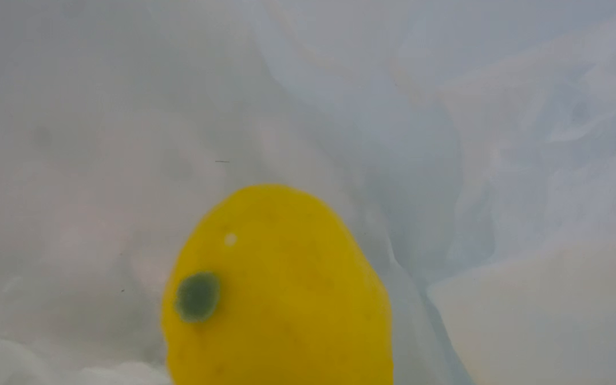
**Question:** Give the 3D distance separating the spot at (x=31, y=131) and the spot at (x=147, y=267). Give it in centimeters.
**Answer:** 7.6 cm

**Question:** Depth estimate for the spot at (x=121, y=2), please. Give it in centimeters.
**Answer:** 20.7 cm

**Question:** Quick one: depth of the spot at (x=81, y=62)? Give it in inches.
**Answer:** 7.3 in

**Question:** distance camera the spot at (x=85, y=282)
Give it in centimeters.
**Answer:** 15.9 cm

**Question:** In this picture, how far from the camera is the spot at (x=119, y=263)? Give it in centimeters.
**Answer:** 16.8 cm

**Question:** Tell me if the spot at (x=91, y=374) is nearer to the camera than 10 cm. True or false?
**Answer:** false

